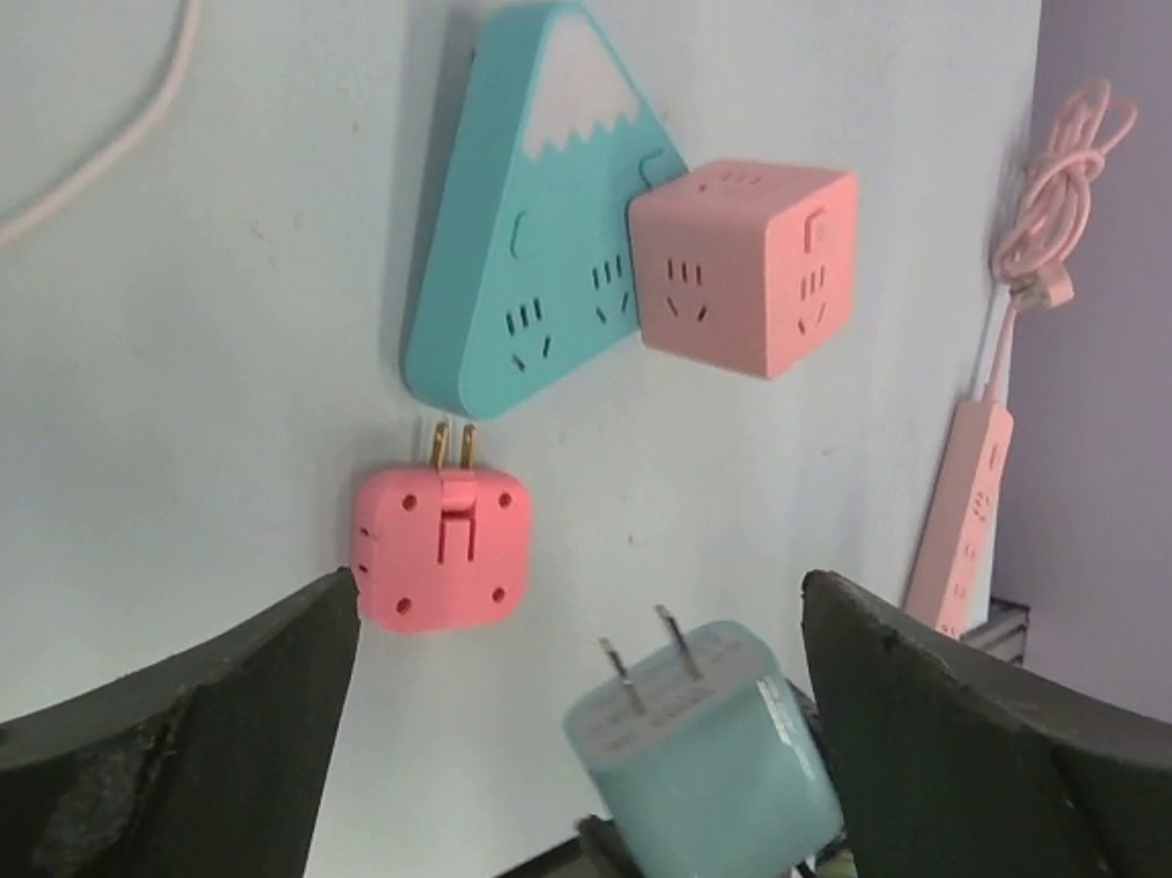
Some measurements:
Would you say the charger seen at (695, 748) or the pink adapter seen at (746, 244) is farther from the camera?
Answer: The pink adapter is further away.
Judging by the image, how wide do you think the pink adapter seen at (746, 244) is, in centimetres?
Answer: It measures about 8.1 centimetres.
